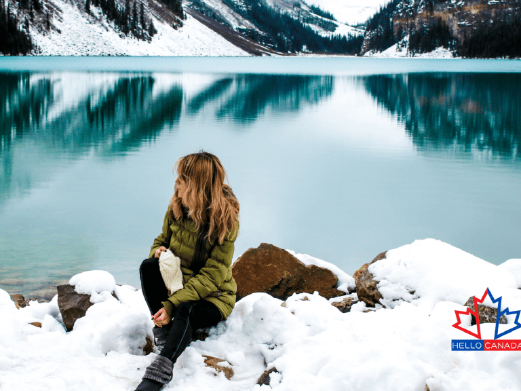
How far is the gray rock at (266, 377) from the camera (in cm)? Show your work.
Opposite edges: (273, 367), (260, 385)
Actual size ≈ 14.2 cm
Size in the image = √((273 − 260)² + (385 − 367)²) = 22 px
Focal length ≈ 500 px
Depth = focal length × actual size ÷ size in the image = 500 × 14.2 ÷ 22 = 322.7 cm
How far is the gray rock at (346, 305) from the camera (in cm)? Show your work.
Opposite edges: (335, 306), (356, 298)
Actual size ≈ 22.7 cm
Size in the image = √((356 − 335)² + (306 − 298)²) = 22 px
Depth = focal length × actual size ÷ size in the image = 500 × 22.7 ÷ 22 = 515.9 cm
